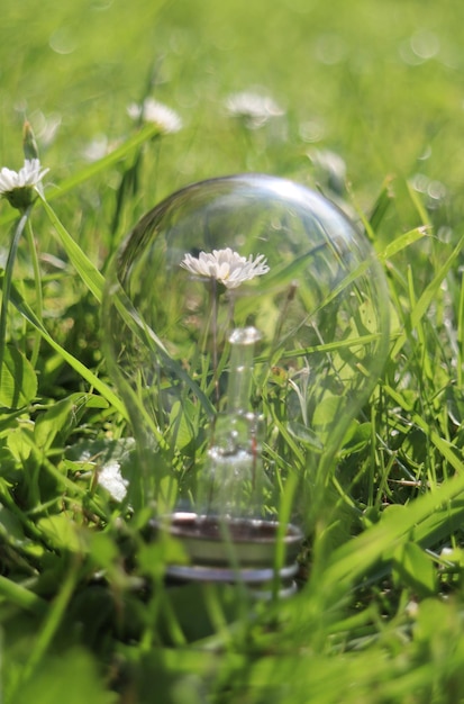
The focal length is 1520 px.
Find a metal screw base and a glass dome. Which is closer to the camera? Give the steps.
Metal screw base: at (235, 552), depth: about 27.2 cm
Glass dome: at (243, 290), depth: about 31.8 cm
Depths: 27.2 < 31.8
Closer to the camera: metal screw base
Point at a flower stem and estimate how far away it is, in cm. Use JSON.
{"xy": [36, 290], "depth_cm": 34.6}
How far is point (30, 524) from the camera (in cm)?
29.7
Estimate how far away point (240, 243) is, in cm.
32.3
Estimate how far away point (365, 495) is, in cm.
33.1
